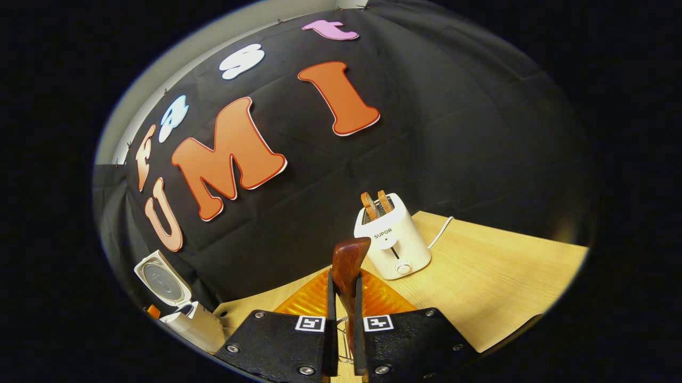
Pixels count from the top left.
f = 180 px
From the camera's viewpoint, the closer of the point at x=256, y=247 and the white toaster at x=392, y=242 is the white toaster at x=392, y=242.
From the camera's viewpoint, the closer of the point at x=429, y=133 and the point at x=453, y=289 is the point at x=453, y=289.
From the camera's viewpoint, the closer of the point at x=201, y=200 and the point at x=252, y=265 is the point at x=201, y=200.
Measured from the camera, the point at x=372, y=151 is 46.6 cm away.
